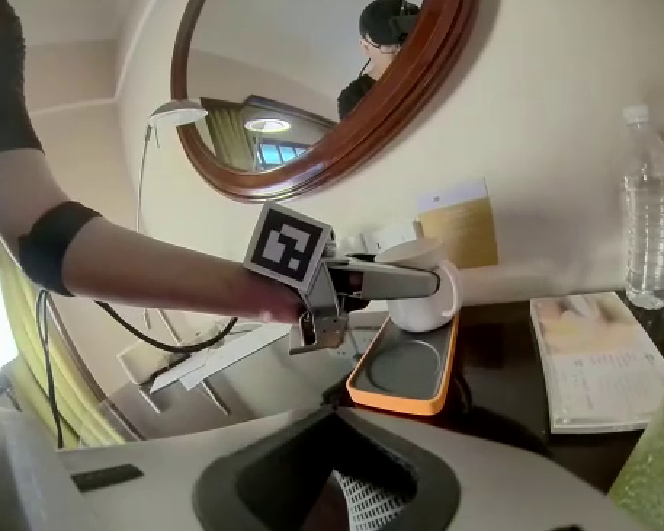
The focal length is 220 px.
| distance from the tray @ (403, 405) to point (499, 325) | 16.6 centimeters |
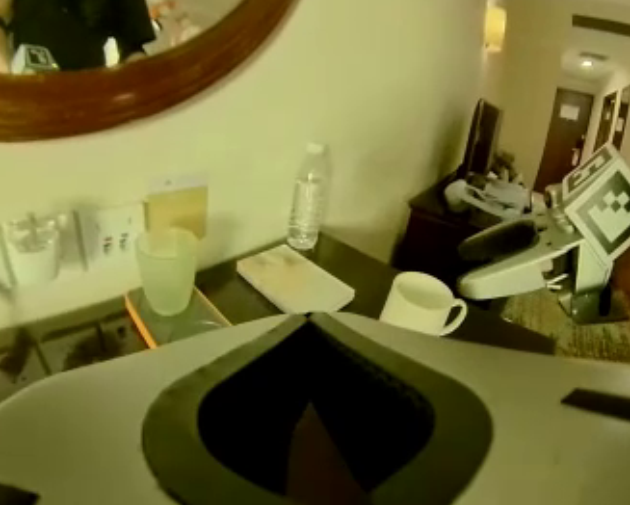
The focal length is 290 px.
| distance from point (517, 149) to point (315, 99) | 389.6 centimeters |
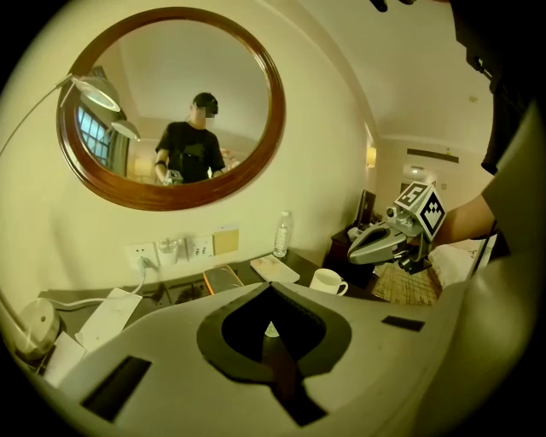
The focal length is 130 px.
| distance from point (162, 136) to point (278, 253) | 62.1 centimeters |
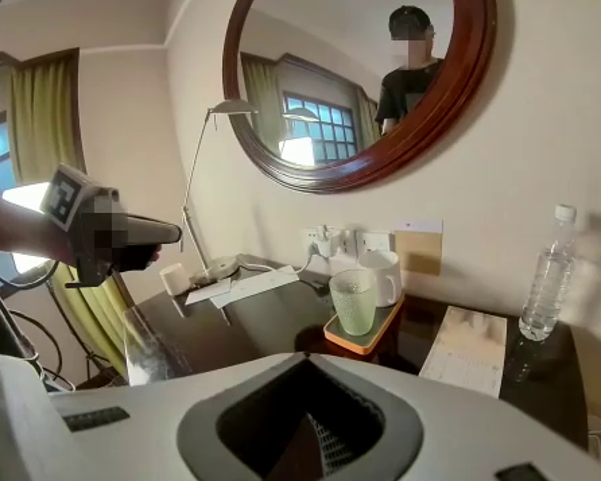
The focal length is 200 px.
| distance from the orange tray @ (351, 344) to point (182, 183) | 137.6 centimeters |
